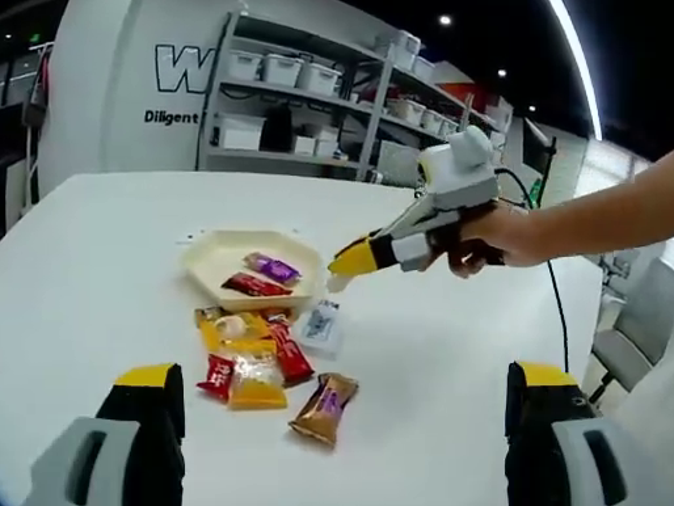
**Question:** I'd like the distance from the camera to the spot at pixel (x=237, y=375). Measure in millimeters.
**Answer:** From where the picture was taken, the spot at pixel (x=237, y=375) is about 225 millimeters away.

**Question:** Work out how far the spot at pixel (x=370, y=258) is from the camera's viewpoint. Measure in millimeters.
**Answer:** The depth of the spot at pixel (x=370, y=258) is 259 millimeters.

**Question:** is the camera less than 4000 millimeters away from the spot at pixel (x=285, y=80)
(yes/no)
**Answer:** yes

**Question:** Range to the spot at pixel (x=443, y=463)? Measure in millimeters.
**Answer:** Along the camera's viewing axis, the spot at pixel (x=443, y=463) is 186 millimeters out.

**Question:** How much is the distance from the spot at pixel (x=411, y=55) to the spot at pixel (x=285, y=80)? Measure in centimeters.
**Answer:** Measured in 3D, the distance from the spot at pixel (x=411, y=55) to the spot at pixel (x=285, y=80) is 144 centimeters.

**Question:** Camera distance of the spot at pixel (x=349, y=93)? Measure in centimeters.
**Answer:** The camera is separated from the spot at pixel (x=349, y=93) by 265 centimeters.

